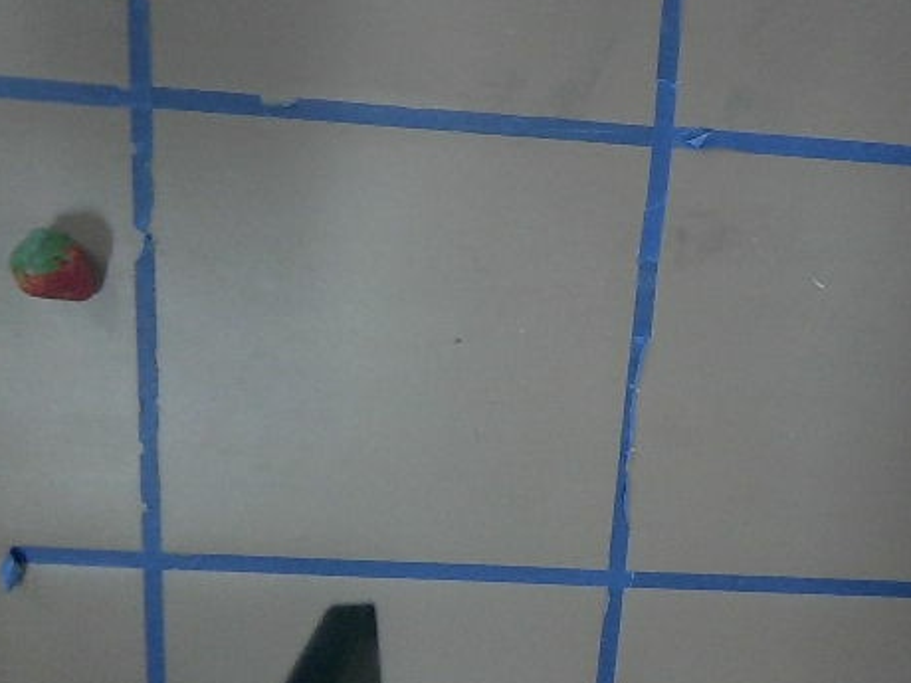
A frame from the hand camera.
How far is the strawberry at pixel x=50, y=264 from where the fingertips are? 35.7 cm
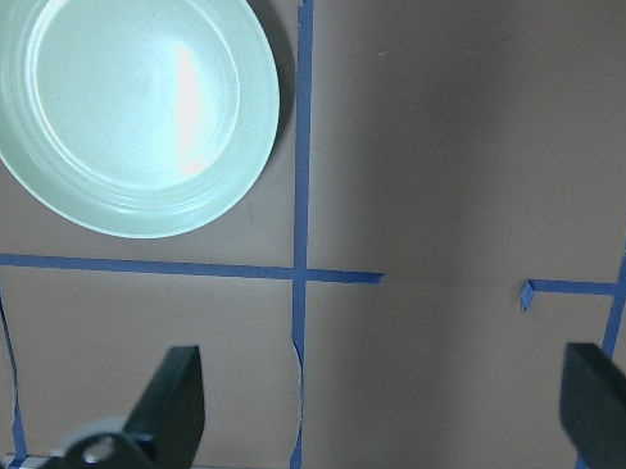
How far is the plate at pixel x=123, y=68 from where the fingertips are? 30.7 cm
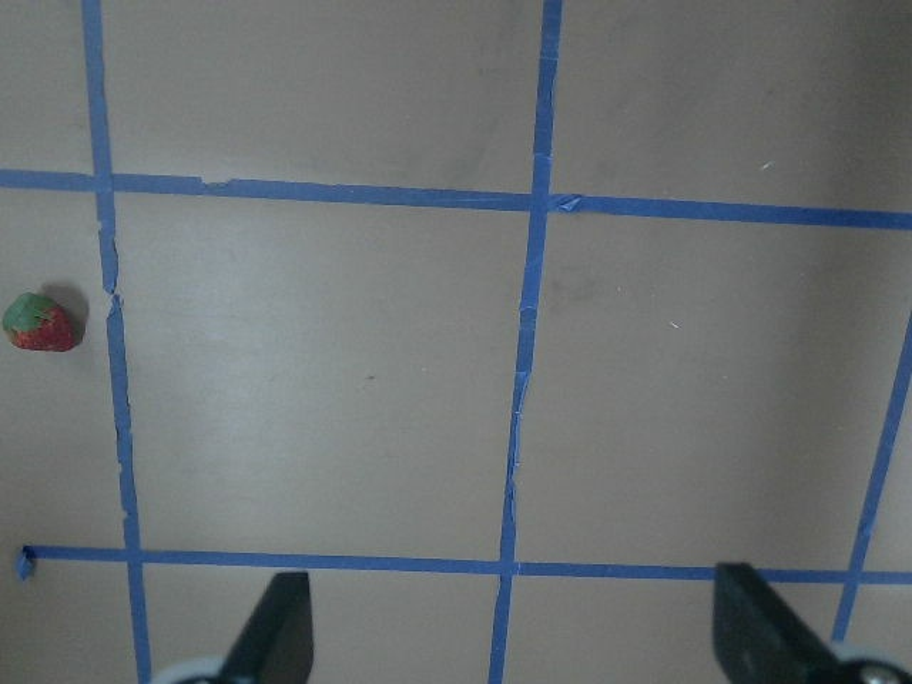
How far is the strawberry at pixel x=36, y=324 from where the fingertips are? 31.9 cm
